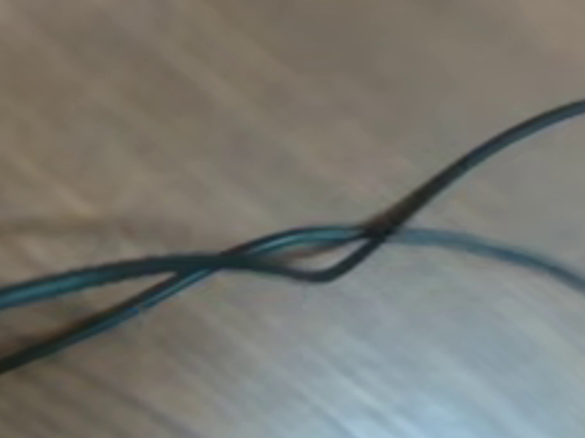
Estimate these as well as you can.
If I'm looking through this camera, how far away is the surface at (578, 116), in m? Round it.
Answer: Approx. 0.29 metres.
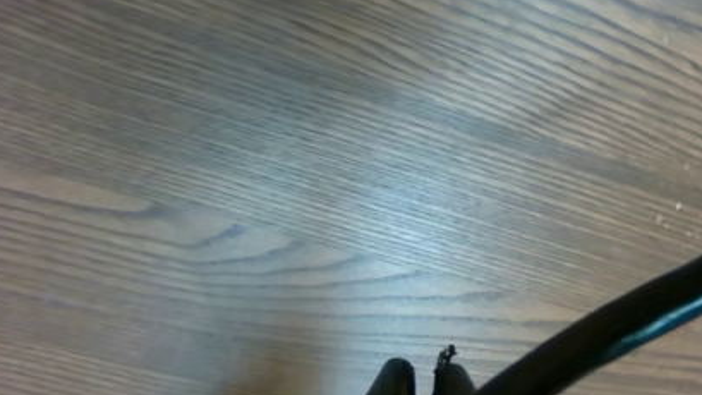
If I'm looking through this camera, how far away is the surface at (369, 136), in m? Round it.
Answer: Approx. 0.25 metres.
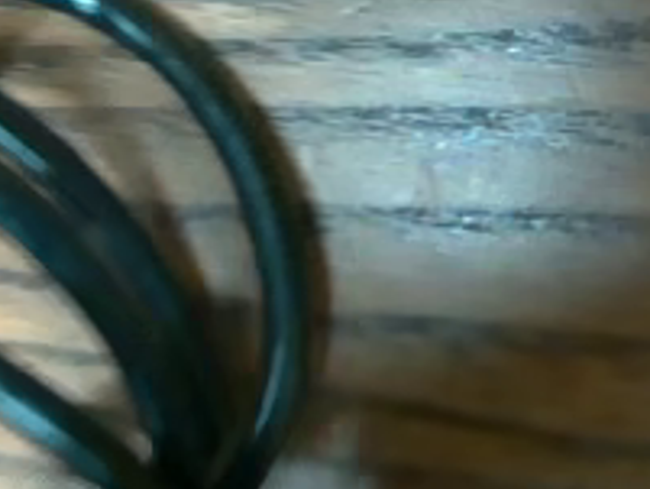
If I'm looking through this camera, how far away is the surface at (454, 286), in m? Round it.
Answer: Approx. 0.10 metres.
